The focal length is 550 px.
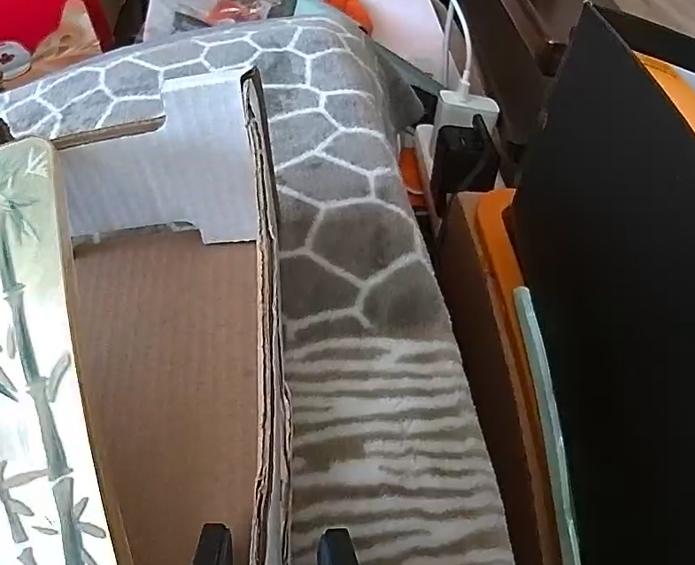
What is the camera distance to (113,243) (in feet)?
0.59

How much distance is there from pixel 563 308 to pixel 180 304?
0.455 ft

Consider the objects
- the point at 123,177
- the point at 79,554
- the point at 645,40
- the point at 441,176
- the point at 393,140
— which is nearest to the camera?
the point at 79,554

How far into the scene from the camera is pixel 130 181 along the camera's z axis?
15.8 centimetres

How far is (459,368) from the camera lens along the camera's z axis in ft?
0.53

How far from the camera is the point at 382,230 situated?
0.625 ft

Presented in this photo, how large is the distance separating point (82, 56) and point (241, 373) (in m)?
0.59

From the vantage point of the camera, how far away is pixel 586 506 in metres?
0.16

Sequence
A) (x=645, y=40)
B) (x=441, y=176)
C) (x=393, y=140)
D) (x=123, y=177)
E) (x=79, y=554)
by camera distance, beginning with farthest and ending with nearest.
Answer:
(x=441, y=176), (x=393, y=140), (x=645, y=40), (x=123, y=177), (x=79, y=554)

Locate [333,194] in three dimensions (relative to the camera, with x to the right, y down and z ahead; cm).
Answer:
(-0.5, -3.3, 20.1)

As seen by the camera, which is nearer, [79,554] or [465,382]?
[79,554]

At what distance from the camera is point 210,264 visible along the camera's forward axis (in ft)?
0.57

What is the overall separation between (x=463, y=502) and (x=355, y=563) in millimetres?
51

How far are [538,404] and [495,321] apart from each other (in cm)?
4.9

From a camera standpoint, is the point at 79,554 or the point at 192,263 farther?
the point at 192,263

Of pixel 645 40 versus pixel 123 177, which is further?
pixel 645 40

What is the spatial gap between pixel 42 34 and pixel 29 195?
1.821 ft

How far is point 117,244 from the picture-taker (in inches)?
7.10

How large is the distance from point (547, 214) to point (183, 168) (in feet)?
0.46

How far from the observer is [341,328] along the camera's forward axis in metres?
0.17

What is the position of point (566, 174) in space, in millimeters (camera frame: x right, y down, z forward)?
(84, -44, 197)

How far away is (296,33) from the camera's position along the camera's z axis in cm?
27.7

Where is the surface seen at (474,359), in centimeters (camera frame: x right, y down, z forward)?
(6.1, 3.5, 25.6)
